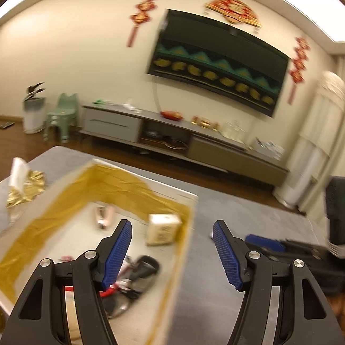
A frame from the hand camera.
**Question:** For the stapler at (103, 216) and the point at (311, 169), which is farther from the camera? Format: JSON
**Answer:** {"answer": "point at (311, 169)"}

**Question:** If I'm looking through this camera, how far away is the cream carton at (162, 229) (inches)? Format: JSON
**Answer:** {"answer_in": 11.0}

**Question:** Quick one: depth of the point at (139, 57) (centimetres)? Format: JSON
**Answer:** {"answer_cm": 138.1}

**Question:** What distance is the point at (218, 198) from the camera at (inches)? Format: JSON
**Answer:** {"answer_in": 20.7}

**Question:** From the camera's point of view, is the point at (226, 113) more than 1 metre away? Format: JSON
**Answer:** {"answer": true}

